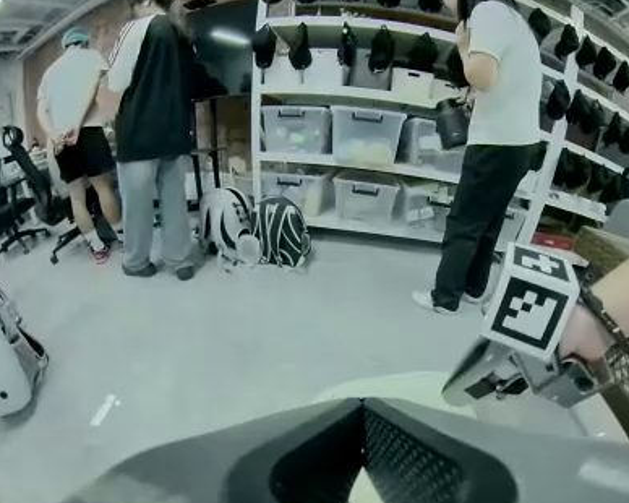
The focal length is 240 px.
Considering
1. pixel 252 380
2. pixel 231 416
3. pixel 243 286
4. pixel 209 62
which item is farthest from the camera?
pixel 209 62

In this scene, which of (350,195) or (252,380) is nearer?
(252,380)

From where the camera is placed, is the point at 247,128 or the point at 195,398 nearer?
the point at 195,398

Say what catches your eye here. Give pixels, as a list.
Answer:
- lid (362, 487)

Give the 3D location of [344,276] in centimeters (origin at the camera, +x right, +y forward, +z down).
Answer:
(17.0, 139.0, 14.4)

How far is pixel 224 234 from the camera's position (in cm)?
144.7

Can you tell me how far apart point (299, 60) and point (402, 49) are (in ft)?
2.003

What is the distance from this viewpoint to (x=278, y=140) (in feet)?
5.170

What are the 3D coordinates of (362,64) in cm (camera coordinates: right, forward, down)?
(24.2, 122.4, -108.9)

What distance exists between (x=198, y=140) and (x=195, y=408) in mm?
2124

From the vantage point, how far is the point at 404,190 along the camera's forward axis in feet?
4.855

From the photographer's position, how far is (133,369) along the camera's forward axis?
0.778m

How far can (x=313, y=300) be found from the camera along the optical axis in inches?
46.52

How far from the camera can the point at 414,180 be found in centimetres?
156.2

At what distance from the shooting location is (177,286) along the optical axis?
1279 mm

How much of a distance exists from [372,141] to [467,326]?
1163 millimetres

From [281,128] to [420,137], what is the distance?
2.870ft

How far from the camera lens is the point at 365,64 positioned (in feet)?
4.002
